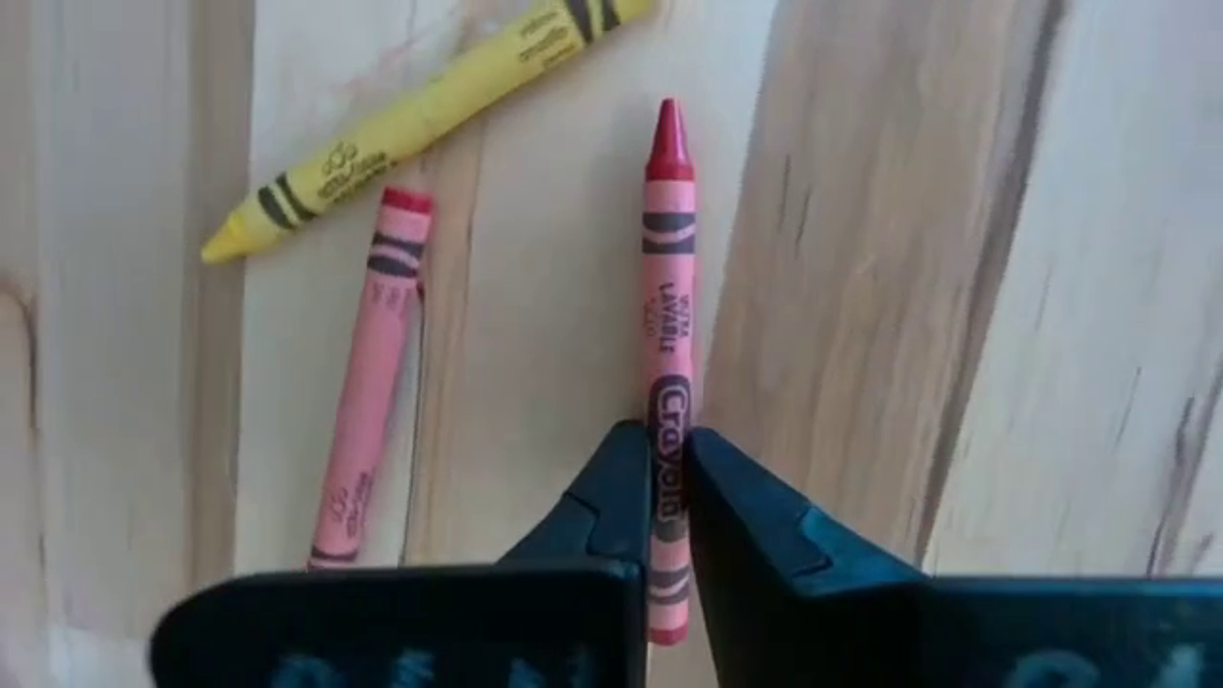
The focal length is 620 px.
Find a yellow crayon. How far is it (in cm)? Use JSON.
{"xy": [549, 35], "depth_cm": 9.0}
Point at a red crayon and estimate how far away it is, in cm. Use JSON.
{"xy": [669, 239], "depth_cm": 9.1}
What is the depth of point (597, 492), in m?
0.08
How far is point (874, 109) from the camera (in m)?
0.09
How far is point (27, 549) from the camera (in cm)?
11.9
